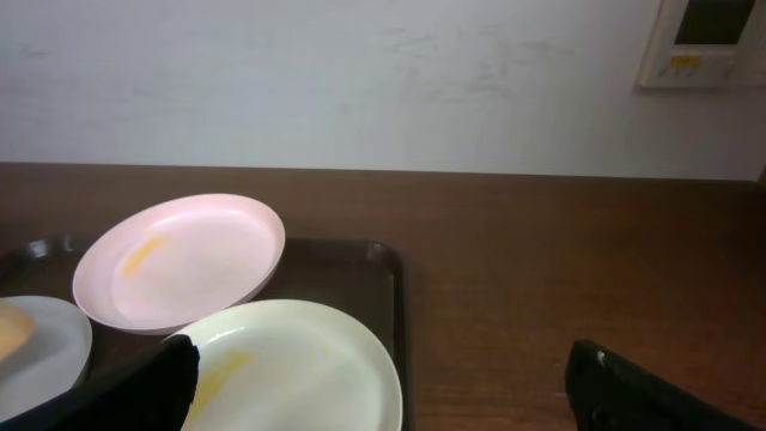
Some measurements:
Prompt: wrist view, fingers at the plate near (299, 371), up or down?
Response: down

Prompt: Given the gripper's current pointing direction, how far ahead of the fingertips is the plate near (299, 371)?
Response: roughly 139mm

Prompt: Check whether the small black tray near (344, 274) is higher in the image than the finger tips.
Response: yes

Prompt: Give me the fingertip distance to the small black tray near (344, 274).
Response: roughly 295mm

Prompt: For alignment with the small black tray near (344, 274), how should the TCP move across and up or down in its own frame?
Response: left 37mm, down 144mm

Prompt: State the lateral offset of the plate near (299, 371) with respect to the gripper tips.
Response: left 59mm

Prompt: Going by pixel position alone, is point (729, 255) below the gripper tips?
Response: no

